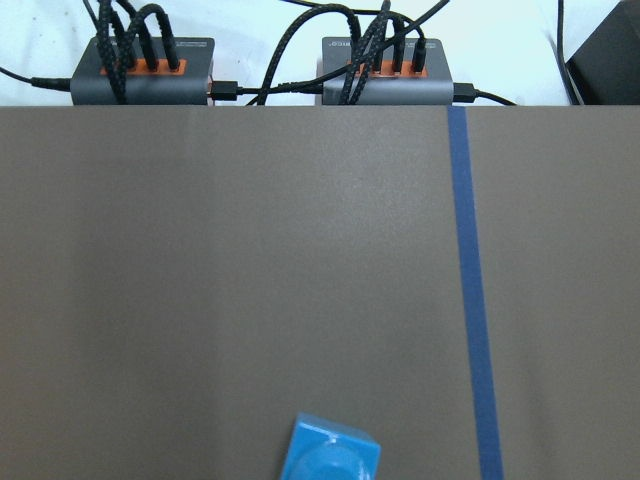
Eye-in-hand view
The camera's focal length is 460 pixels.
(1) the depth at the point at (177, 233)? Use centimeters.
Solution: Somewhere near 22.5 centimeters.
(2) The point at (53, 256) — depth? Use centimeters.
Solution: The depth is 22.0 centimeters.
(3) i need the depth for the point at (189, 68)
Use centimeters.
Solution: That's 26.4 centimeters.
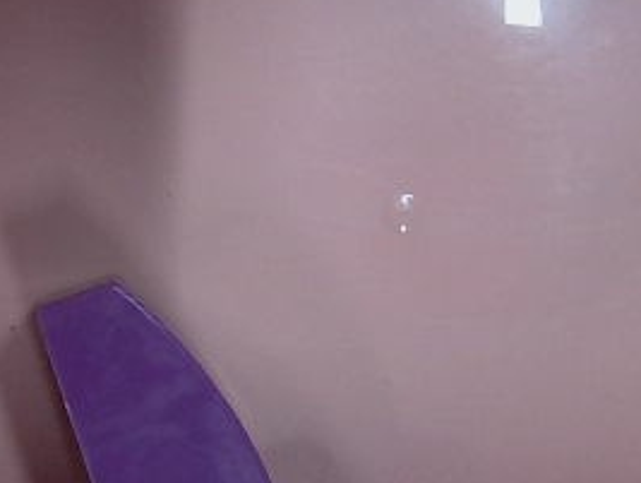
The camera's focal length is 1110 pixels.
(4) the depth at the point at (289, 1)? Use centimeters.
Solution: Somewhere near 28.8 centimeters.
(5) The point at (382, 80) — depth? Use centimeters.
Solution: The depth is 29.3 centimeters.
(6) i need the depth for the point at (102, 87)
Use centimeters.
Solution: That's 28.0 centimeters.
